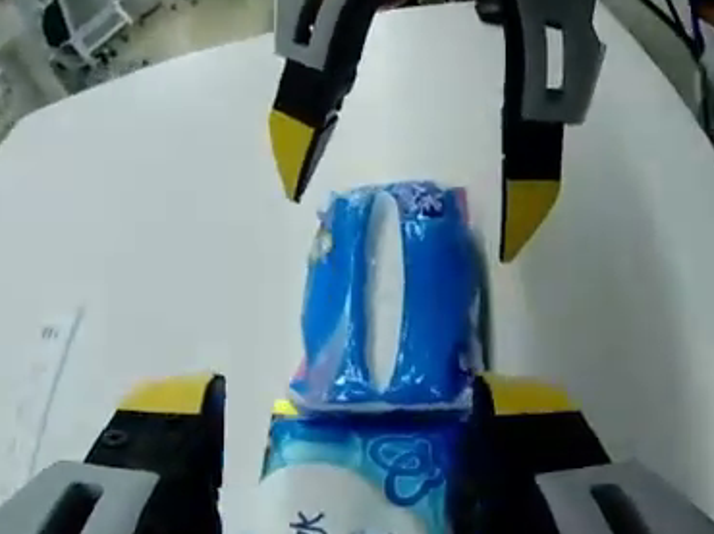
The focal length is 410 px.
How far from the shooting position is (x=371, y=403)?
0.167 metres

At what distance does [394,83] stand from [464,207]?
0.698 ft

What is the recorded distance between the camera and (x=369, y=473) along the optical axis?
14.8 cm

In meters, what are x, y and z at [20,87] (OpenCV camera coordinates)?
(-2.002, -0.975, 1.629)

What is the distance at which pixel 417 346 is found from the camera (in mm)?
174

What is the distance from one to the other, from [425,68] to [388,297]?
29.5 centimetres

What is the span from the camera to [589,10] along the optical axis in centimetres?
8.9

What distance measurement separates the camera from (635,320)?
8.15 inches

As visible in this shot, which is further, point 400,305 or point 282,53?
point 400,305

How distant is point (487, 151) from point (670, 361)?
0.687 ft

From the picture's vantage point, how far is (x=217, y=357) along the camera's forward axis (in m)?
0.258

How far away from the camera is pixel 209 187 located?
353 millimetres

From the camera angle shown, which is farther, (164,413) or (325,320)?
(325,320)

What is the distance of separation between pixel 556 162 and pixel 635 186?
19.1 centimetres

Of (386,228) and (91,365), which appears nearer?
(386,228)

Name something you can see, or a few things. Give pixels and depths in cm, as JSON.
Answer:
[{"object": "tissue pack", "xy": [388, 290], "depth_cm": 19.1}]

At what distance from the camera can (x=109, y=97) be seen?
54.8 centimetres

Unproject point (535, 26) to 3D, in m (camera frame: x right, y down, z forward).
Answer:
(0.055, -0.069, 0.098)
